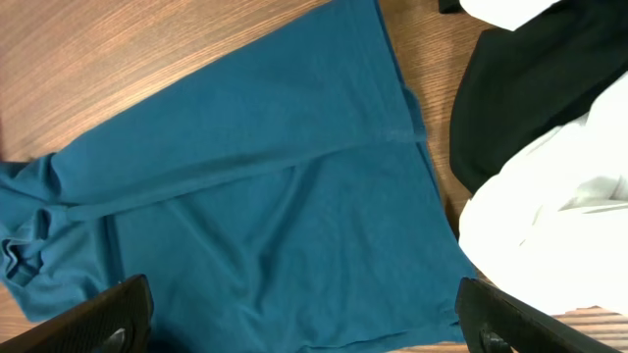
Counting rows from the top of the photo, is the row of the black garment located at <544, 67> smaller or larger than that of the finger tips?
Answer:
smaller
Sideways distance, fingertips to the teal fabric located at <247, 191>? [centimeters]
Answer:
left: 7.3 centimeters
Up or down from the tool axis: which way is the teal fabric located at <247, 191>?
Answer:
down
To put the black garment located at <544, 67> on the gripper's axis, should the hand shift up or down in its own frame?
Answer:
up
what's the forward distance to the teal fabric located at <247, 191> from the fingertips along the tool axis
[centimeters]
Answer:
about 24.7 centimeters
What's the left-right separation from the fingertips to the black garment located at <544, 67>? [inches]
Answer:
right: 6.2 inches
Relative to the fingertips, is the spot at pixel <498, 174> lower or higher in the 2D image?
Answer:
higher
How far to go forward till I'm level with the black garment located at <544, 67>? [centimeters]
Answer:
about 15.6 centimeters
